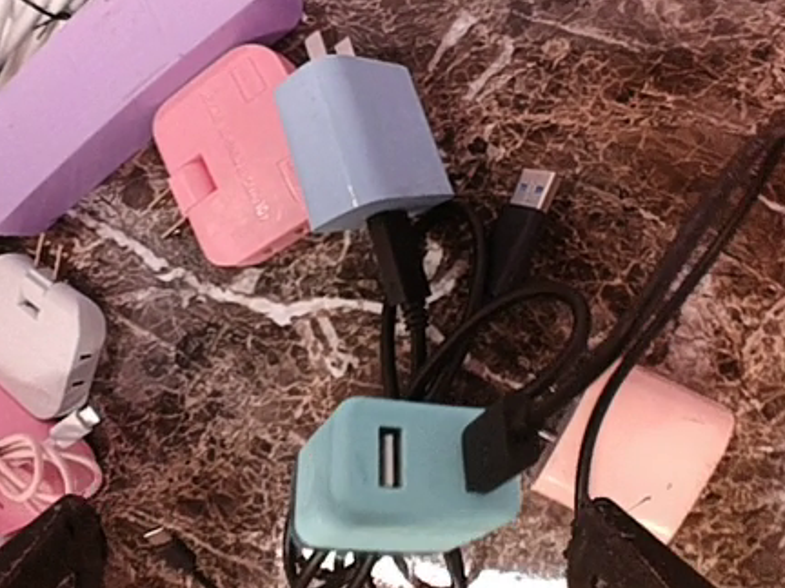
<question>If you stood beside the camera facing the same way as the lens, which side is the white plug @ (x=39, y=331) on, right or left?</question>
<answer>left</answer>
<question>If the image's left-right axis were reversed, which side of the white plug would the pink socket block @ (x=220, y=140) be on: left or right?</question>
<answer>left</answer>
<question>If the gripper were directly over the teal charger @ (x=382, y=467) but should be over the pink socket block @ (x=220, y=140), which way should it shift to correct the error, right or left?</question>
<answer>left</answer>
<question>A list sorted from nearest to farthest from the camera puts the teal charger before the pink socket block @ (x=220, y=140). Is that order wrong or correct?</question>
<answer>correct</answer>
